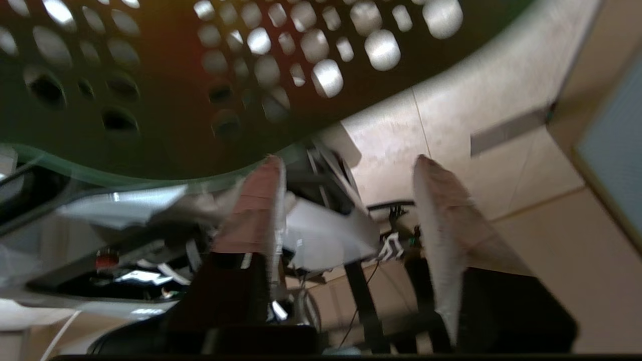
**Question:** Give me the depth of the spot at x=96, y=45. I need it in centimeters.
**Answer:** 22.2 centimeters

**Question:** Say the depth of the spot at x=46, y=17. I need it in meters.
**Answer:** 0.203 meters

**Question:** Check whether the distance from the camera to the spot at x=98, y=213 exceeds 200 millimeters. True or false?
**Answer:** true

